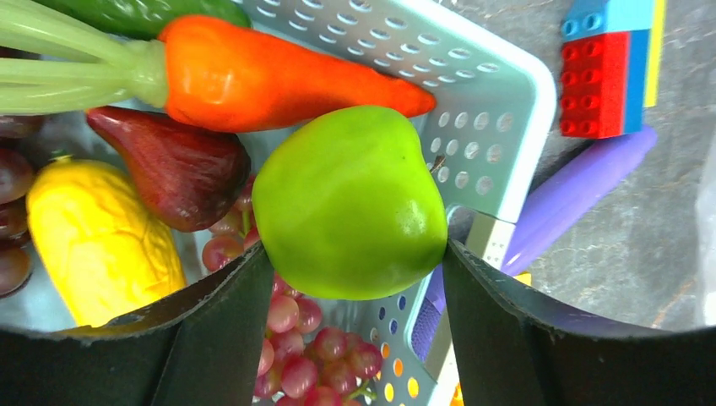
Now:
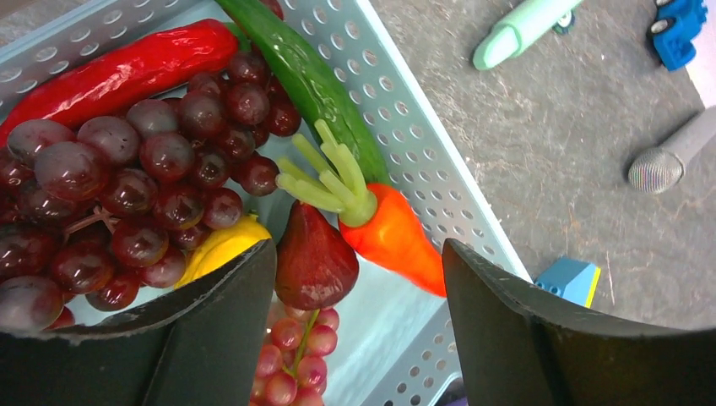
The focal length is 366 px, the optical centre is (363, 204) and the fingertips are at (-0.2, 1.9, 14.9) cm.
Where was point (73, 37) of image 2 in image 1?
out of view
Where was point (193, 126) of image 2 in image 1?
out of view
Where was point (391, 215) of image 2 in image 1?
[184, 56]
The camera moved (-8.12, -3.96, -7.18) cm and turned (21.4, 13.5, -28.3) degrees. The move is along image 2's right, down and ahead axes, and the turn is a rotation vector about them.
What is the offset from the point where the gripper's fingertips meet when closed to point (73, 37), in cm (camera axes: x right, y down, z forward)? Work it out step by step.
In image 1: out of view, so can't triangulate
Depth by eye ≈ 14.4 cm
Right of the camera ≈ -11.6 cm
Down from the camera ≈ -6.6 cm
From the fingertips = (right, down, depth) − fingertips = (-11.6, -6.6, 14.4) − (-0.2, 1.9, 14.9) = (-11.4, -8.5, -0.5) cm
Between the fingers? no
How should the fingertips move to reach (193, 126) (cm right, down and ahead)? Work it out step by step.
In image 1: out of view, so can't triangulate
Depth by eye ≈ 15.8 cm
Right of the camera = (x − centre x) × depth ÷ focal length = (193 − 363) × 15.8 ÷ 366 = -7.3 cm
Down from the camera = (y − centre y) × depth ÷ focal length = (126 − 204) × 15.8 ÷ 366 = -3.4 cm
From the fingertips = (right, down, depth) − fingertips = (-7.3, -3.4, 15.8) − (-0.2, 1.9, 14.9) = (-7.1, -5.3, 0.9) cm
Between the fingers? no
